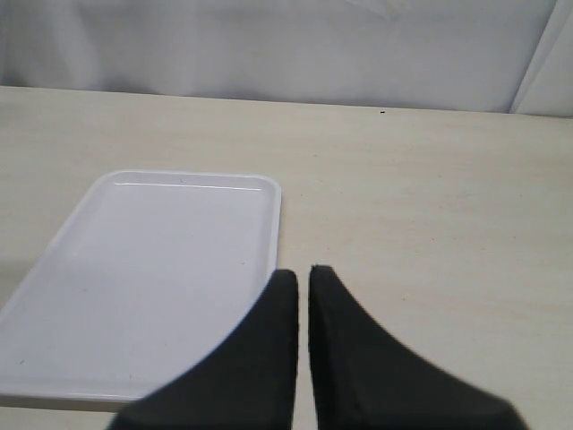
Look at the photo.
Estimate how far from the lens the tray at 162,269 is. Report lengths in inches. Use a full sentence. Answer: The tray at 162,269 lies at roughly 15.9in from the camera.
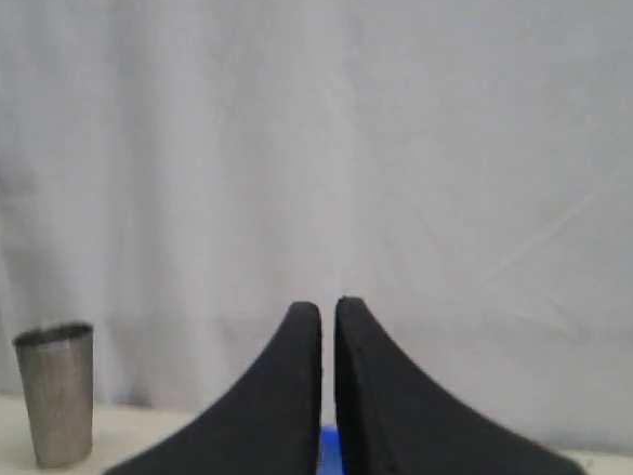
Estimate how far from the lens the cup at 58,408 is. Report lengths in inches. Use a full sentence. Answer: The cup at 58,408 lies at roughly 25.6in from the camera.
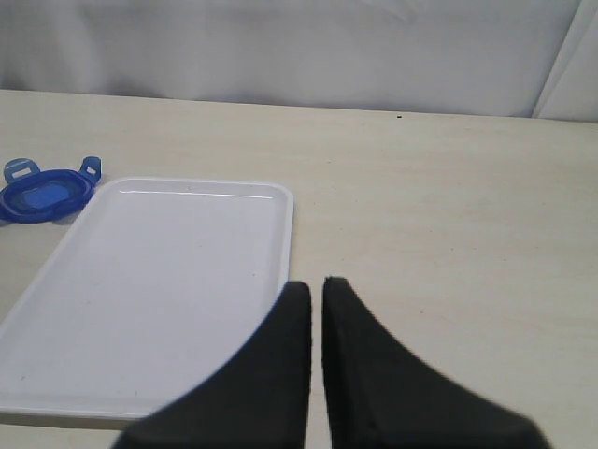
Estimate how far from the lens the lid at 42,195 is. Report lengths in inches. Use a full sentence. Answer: The lid at 42,195 lies at roughly 19.4in from the camera.
